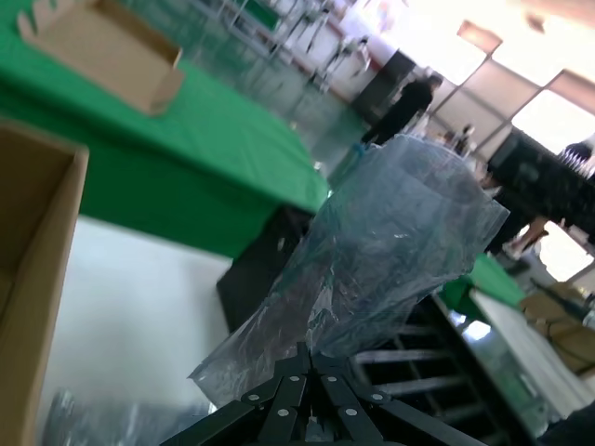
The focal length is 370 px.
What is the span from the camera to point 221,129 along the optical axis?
3.230 ft

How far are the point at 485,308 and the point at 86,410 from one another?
5.309 feet

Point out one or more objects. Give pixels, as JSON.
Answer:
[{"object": "bag", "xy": [390, 233]}]

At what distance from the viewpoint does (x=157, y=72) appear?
35.62 inches

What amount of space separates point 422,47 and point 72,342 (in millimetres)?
9392

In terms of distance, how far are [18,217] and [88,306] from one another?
0.409ft

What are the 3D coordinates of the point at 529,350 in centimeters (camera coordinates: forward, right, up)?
(153.3, 99.6, -55.0)

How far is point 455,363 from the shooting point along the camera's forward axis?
54.1 cm

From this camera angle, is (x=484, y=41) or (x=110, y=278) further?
(x=484, y=41)

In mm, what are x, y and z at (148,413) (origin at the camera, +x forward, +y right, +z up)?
(338, -137, -180)

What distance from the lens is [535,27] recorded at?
673.6cm

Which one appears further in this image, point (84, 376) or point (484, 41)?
point (484, 41)

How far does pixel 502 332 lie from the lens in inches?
57.73

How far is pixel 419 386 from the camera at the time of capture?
1.402 ft

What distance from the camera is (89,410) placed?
1.016ft

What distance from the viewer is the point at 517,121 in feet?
24.39

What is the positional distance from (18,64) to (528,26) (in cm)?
873.2

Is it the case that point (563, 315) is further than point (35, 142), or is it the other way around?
point (563, 315)
